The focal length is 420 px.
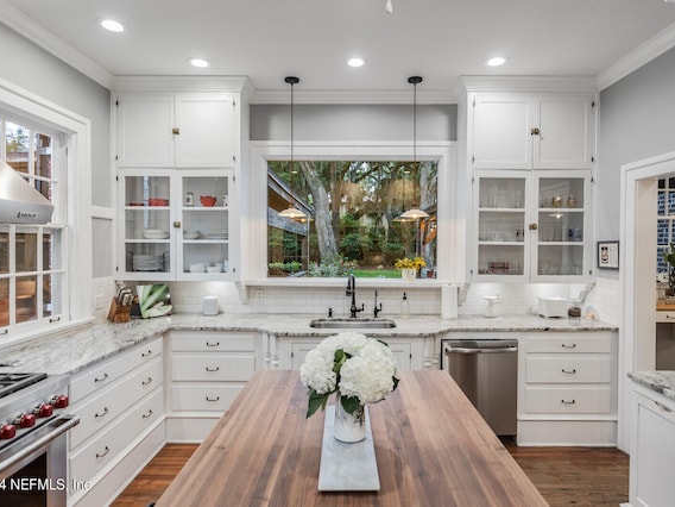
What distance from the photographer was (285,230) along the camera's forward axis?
420 cm

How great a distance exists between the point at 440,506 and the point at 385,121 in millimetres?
3411

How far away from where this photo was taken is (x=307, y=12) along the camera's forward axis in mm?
2573

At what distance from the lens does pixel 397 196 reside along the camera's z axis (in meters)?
4.17

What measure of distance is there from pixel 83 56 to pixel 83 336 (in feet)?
6.75

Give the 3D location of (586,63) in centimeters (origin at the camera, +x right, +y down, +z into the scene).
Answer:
(195, -148, 328)

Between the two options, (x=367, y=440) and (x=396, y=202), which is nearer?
(x=367, y=440)

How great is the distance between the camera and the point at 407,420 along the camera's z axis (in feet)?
5.46

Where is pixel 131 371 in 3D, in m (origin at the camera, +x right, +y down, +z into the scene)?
(-1.40, 0.80, 2.90)

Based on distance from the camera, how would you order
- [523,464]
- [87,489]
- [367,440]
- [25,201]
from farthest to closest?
[523,464], [87,489], [25,201], [367,440]

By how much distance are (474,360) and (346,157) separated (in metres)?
2.11

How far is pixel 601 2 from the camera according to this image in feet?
8.00

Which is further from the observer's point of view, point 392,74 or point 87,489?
point 392,74

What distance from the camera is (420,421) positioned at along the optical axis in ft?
5.41

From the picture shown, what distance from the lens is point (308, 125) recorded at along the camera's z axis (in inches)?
155

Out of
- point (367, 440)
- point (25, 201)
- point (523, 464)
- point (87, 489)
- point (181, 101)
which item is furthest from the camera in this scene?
point (181, 101)

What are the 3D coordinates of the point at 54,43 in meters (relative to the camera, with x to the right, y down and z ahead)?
(-1.91, -1.42, 2.89)

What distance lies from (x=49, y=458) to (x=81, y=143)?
225 cm

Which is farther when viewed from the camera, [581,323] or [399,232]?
[399,232]

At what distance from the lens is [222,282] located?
3.94 m

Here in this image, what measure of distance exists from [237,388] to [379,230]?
1.95 m

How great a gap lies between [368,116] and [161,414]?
3.10 metres

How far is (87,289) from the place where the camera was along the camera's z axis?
3.30 meters
